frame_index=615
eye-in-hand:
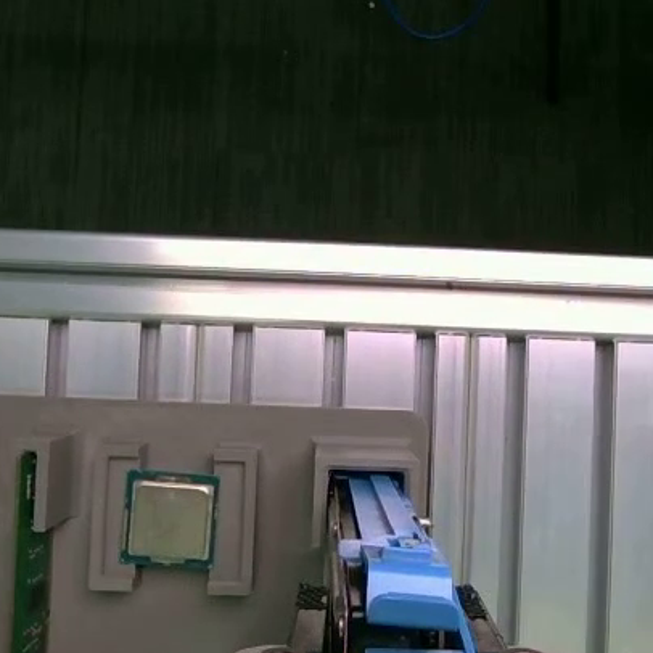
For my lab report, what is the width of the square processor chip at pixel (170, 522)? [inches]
1.4 inches.
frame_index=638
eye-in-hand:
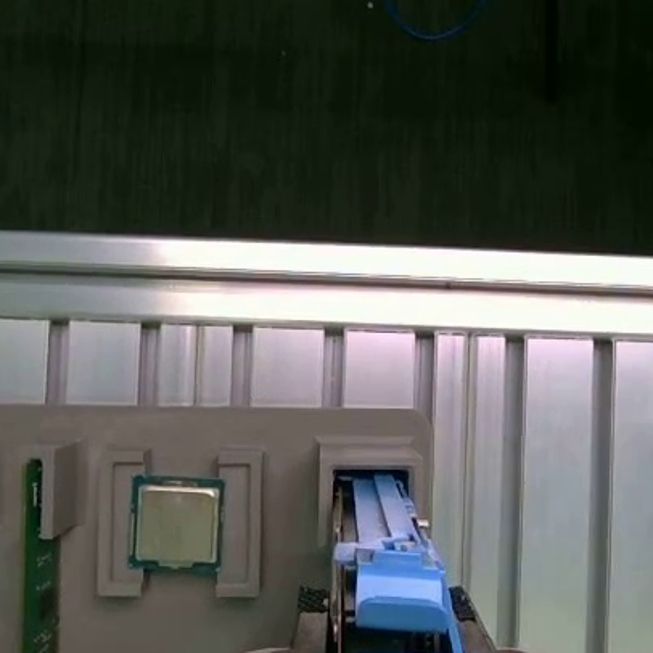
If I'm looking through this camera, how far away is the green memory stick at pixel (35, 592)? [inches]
9.6 inches.
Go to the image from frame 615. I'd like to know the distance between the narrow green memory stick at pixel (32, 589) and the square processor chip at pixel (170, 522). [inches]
2.3 inches.
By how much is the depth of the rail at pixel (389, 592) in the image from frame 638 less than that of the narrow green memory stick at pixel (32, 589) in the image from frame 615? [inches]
4.6 inches.
